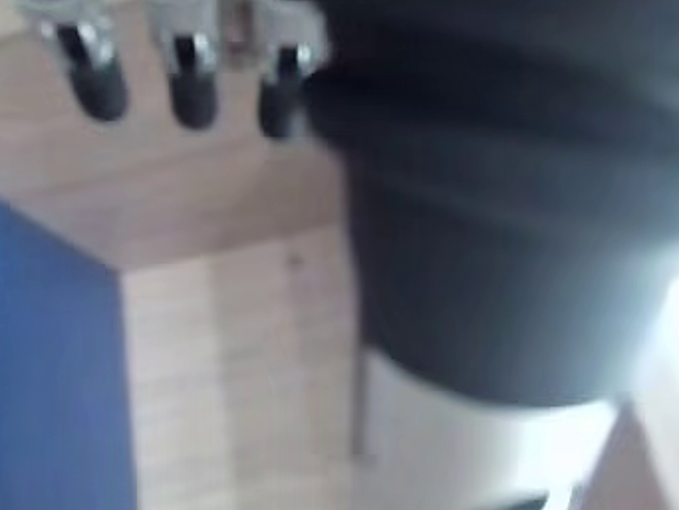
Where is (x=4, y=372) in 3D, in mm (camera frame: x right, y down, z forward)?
(-226, 79, 386)

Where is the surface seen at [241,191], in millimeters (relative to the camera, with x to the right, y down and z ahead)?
(-78, -50, 460)

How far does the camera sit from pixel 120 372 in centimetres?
54.7

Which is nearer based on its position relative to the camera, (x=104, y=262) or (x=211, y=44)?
(x=211, y=44)

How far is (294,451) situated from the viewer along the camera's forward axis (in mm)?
524

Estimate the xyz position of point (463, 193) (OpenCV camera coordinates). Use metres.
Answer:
(0.012, -0.006, 0.063)

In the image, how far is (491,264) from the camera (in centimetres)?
8.3

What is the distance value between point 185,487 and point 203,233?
0.23 metres

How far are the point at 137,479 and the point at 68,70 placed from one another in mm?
455

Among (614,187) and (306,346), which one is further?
(306,346)

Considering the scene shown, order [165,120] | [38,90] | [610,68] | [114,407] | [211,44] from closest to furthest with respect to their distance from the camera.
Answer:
[610,68] < [211,44] < [38,90] < [165,120] < [114,407]

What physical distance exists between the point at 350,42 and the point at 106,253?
1.652 feet

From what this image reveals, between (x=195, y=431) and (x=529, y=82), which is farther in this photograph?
(x=195, y=431)

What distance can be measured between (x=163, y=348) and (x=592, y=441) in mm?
498

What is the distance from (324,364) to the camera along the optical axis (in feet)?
1.79

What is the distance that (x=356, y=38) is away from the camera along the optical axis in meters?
0.06

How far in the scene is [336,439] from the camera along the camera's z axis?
53.1cm

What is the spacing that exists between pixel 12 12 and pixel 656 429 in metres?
0.31

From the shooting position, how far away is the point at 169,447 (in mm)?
533

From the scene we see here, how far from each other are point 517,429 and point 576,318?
0.03 m

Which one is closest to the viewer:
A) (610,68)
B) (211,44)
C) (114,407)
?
(610,68)

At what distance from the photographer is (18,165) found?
0.37 m

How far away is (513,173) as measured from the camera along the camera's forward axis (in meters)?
0.06
